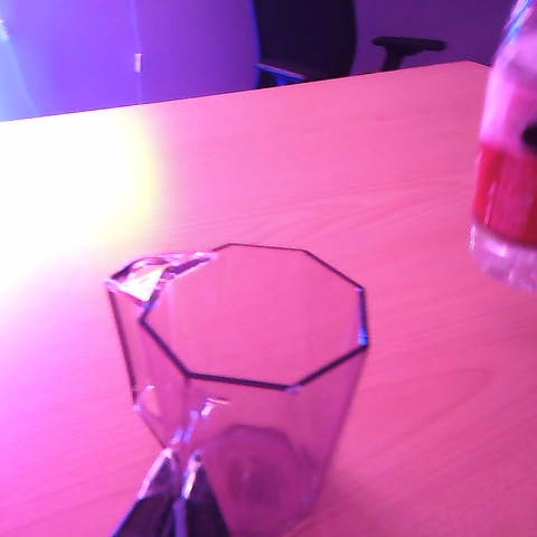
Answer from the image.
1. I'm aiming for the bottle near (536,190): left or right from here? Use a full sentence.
In this image, the bottle near (536,190) sits on the gripper's right.
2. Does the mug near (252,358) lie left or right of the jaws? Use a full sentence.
To center on the mug near (252,358), the arm must translate right.
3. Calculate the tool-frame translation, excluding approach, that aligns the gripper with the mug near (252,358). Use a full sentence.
The alignment correction needed for the mug near (252,358) in the gripper frame is 0.017 m right and 0.072 m down.
